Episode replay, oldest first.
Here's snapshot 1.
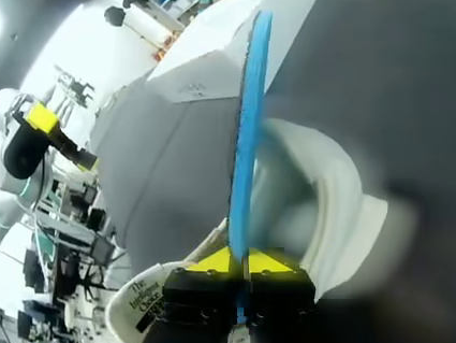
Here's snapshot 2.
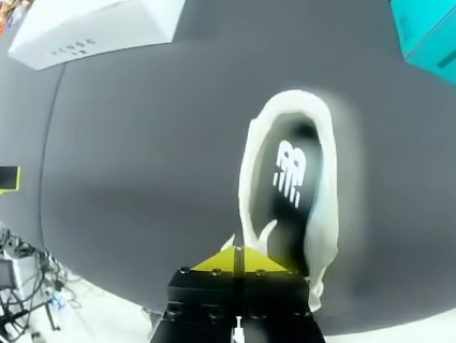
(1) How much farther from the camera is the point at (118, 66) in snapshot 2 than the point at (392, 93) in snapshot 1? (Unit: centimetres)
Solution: 12.1 cm.
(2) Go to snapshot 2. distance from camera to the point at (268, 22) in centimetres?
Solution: 26.3 cm.
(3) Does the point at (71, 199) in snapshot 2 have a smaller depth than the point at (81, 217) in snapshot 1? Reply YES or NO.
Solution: YES.
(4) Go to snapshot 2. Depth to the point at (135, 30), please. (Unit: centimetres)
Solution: 25.5 cm.
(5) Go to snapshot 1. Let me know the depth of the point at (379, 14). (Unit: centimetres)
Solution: 22.4 cm.
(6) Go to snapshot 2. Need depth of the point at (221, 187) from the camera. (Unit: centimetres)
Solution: 26.5 cm.
